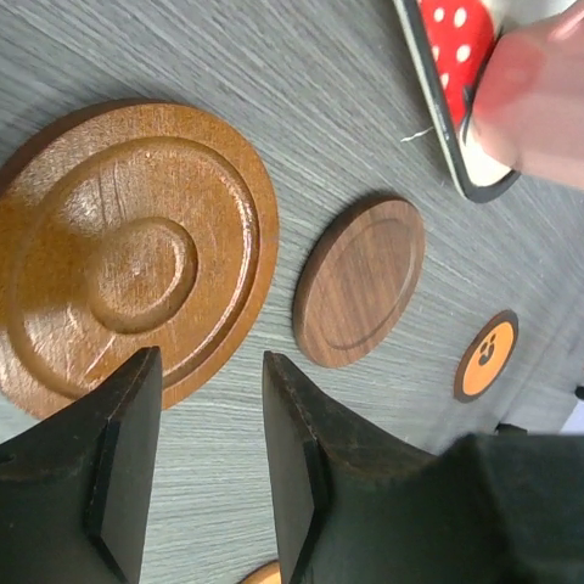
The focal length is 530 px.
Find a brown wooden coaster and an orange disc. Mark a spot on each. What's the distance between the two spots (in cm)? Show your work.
Brown wooden coaster: pixel (121, 252), depth: about 16.4 cm
Orange disc: pixel (489, 352), depth: about 41.2 cm
Difference across the image: about 25.1 cm
Depth difference = 41.2 - 16.4 = 24.8 cm
Straight-line distance = sqrt(difference across the image^2 + depth difference^2) = sqrt(25.1^2 + 24.8^2) = 35.3 cm
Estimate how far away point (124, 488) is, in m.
0.088
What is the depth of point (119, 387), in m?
0.108
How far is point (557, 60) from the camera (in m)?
0.210
